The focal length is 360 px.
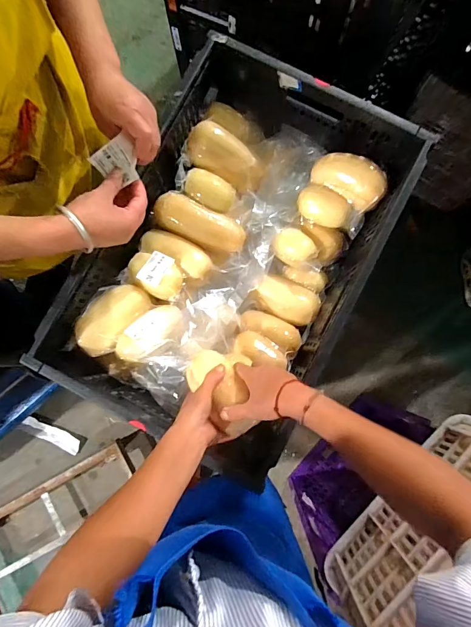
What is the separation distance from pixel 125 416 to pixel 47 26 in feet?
1.539

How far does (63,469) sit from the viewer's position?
1245 millimetres

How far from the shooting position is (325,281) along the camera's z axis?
69.7 cm

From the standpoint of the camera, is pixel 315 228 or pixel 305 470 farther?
pixel 305 470

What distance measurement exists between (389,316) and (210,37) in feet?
3.885

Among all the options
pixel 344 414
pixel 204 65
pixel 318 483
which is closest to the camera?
pixel 344 414

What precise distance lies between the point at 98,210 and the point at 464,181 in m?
1.128

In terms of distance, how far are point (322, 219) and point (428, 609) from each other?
555 millimetres

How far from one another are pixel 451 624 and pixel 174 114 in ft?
2.130

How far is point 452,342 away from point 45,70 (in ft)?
4.622

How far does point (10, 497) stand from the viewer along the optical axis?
1.220 meters

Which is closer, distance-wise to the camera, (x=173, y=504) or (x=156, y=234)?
(x=173, y=504)

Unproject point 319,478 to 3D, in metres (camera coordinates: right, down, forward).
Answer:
(0.287, 0.563, 1.216)

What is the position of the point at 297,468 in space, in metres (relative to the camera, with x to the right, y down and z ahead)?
(0.214, 0.535, 1.226)

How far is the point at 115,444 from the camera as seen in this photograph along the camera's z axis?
119.0cm

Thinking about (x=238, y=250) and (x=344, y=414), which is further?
(x=238, y=250)

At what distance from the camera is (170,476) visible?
0.403 meters

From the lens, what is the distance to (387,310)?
1433 millimetres

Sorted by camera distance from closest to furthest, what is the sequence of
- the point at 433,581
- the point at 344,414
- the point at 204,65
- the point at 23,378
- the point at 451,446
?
the point at 433,581, the point at 344,414, the point at 204,65, the point at 451,446, the point at 23,378

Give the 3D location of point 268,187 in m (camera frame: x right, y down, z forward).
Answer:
(0.062, -0.238, 0.672)

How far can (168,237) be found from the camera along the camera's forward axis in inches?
24.86

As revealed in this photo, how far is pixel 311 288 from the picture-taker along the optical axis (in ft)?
2.247

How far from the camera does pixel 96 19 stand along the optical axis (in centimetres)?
42.7
